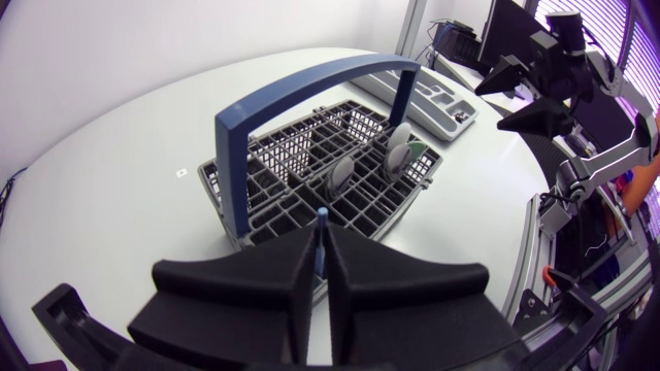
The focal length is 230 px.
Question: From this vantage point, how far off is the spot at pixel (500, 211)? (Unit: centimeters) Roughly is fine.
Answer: Close to 36 centimeters.

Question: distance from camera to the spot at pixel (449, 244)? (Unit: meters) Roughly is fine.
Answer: Approximately 0.30 meters.

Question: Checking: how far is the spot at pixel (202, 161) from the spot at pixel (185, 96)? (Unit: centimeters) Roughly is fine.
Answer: Straight line: 26 centimeters.

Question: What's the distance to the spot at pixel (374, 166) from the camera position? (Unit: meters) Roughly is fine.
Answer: Somewhere near 0.22 meters.

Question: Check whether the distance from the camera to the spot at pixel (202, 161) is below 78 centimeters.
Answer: yes

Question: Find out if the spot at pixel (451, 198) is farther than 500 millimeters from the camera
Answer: no

